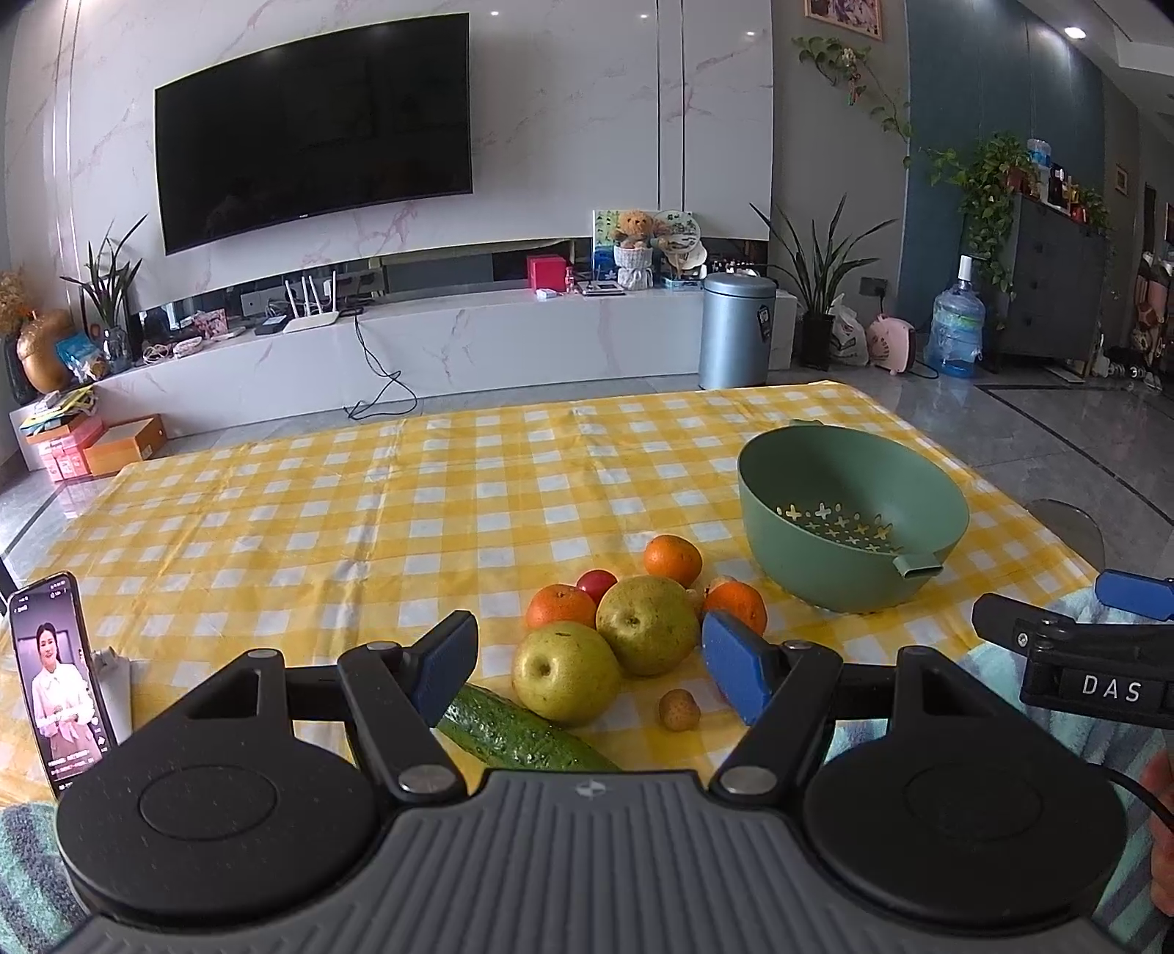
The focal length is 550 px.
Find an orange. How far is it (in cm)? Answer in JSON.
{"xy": [674, 558], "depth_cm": 39.9}
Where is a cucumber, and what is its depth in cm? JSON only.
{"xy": [495, 730], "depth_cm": 27.0}
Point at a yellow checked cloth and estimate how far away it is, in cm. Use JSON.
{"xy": [312, 548], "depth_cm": 46.0}
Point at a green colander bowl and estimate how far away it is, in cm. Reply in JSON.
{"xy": [850, 518], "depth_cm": 48.1}
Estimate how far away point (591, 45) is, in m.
1.521
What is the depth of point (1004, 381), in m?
2.167
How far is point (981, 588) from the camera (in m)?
0.390
